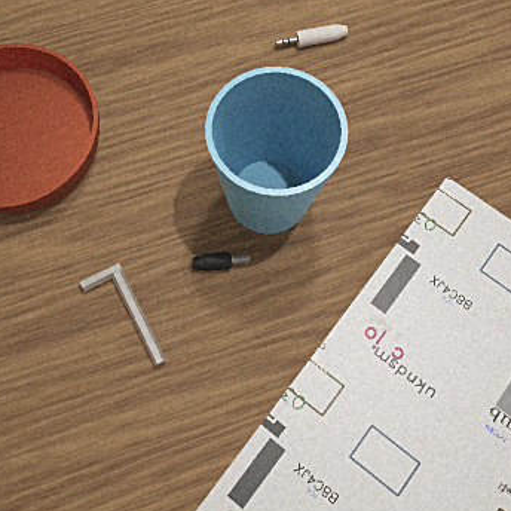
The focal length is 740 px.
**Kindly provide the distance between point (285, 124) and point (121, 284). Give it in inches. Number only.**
4.9

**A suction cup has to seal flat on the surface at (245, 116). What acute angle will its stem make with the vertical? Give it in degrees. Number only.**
83

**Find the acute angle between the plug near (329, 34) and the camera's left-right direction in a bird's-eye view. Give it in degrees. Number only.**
13

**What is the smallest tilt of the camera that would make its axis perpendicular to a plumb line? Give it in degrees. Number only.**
74

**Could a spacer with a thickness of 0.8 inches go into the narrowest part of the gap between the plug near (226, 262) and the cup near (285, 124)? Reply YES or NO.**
NO.

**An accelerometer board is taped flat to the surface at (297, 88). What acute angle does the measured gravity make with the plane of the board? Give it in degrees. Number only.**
7

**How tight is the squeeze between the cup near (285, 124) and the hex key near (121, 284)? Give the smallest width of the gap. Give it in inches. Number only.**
2.7

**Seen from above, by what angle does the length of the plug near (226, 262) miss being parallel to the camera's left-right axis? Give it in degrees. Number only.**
6

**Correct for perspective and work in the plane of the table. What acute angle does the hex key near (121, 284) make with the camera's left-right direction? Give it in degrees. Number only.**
62

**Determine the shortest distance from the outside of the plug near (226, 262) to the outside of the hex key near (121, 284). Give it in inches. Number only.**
1.4

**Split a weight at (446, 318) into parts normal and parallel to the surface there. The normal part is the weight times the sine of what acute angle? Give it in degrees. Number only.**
90

